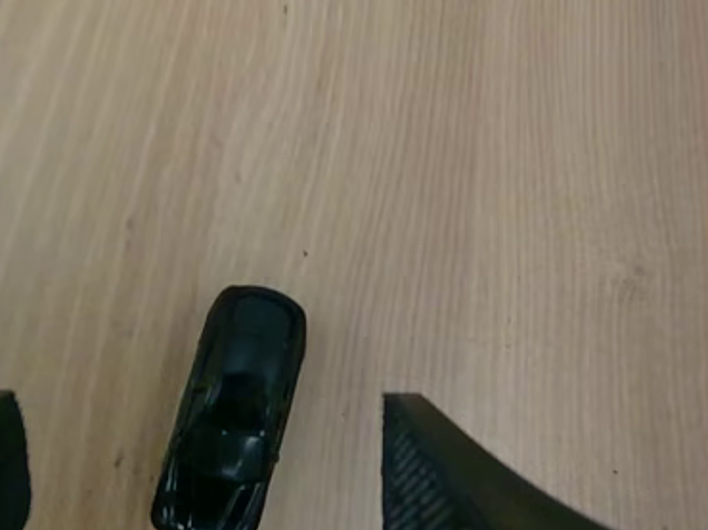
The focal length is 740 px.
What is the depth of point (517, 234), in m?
0.244
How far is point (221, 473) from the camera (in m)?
0.181
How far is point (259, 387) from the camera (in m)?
0.188
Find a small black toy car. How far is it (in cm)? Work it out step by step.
Location: (230, 416)
Opposite edges: (181, 405), (282, 434)
Size in the image = sqrt((282 - 181)**2 + (434 - 405)**2) = 105 px
Actual size ~ 2.7 cm
Depth = focal length * actual size / size in the image = 740 * 2.7 / 105 = 19.0 cm
